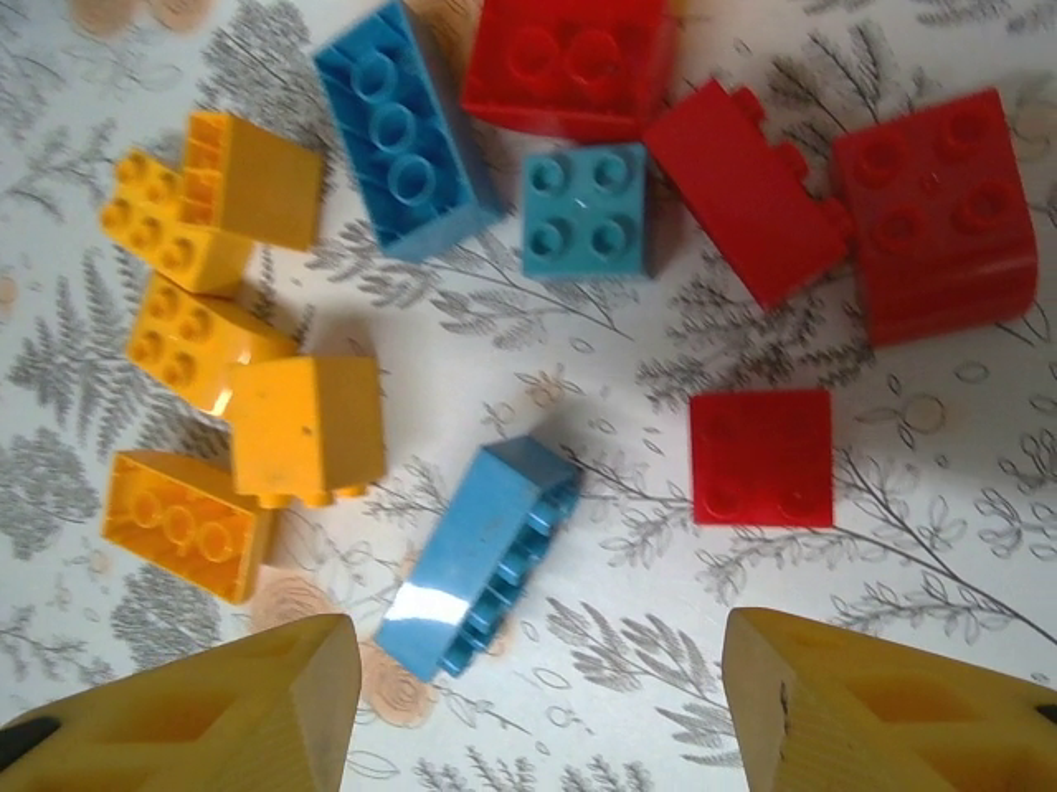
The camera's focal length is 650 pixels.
In the real world, the longest dimension of the blue brick seen at 519,490 is about 7 centimeters.
From the lens, the blue brick seen at 519,490 is about 16 centimeters away.
To fit around the orange lego seen at 306,413, the fingers should spread 4 centimeters.
The segment joining the orange lego seen at 306,413 and the blue brick seen at 519,490 has a length of 7 centimeters.
Along the camera's viewing axis, the orange lego seen at 306,413 is 18 centimeters out.
